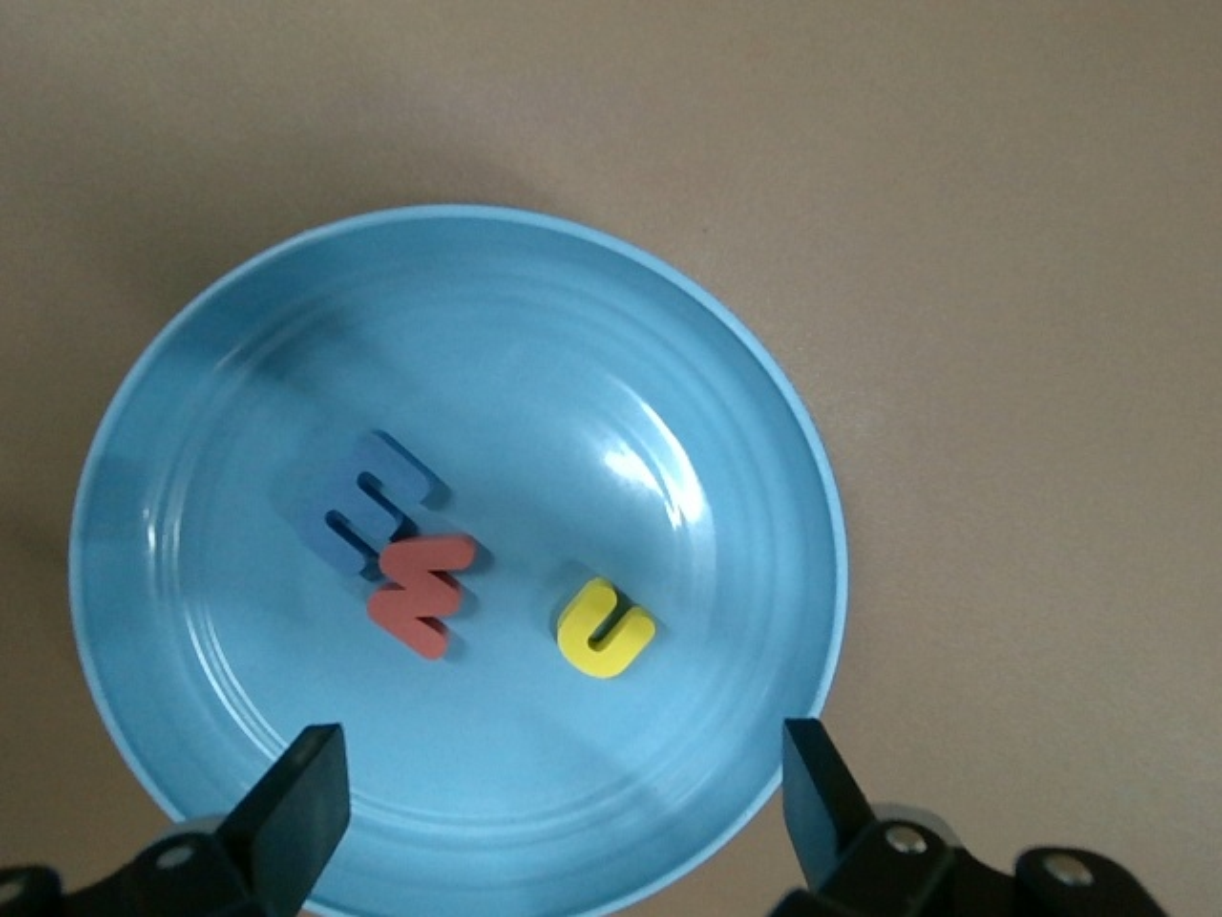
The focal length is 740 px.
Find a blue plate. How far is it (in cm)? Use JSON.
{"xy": [764, 409], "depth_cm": 19.2}
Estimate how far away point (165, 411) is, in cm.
18.1
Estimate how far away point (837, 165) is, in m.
0.20
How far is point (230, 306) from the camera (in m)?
0.17
